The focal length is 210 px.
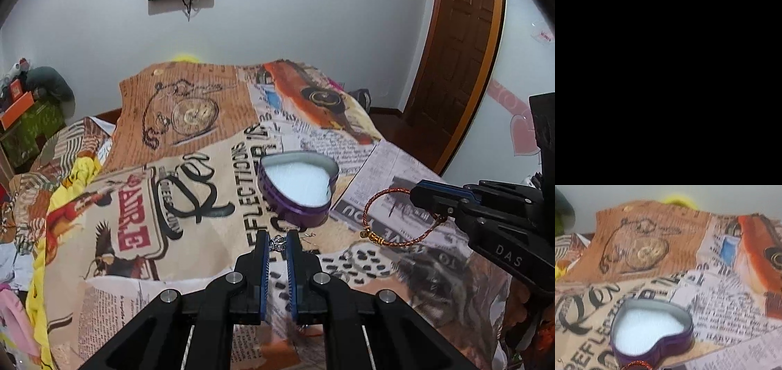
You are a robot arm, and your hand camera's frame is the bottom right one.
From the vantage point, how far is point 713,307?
30.3cm

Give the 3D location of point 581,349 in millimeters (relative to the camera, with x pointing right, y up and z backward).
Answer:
(-109, -87, -235)

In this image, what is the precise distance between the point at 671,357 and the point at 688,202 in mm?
1342

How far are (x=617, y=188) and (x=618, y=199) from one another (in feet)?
0.312

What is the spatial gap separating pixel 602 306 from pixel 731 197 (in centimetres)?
127.1

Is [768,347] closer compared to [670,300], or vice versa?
[768,347]

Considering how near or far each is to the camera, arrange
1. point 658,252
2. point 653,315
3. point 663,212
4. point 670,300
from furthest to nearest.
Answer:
point 663,212 → point 658,252 → point 670,300 → point 653,315

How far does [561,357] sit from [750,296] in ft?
0.994

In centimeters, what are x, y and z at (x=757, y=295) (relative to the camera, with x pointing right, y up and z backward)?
(15.6, -2.5, -34.8)

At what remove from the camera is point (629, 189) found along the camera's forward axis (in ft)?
4.766

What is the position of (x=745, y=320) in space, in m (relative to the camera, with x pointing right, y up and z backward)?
(0.110, -0.057, -0.281)

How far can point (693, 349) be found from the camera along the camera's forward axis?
24.5 cm

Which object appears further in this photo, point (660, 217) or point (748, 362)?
point (660, 217)

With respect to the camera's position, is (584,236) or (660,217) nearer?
(660,217)

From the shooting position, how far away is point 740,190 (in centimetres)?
126.8

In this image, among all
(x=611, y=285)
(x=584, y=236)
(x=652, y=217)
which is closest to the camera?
(x=611, y=285)

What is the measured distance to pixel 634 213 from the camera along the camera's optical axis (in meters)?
0.692

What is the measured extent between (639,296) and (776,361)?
222 mm

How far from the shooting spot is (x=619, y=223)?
0.671m

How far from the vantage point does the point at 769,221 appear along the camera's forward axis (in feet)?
2.301

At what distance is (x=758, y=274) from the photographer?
0.544 metres

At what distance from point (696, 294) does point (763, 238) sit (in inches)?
18.40

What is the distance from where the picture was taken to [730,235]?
720 mm
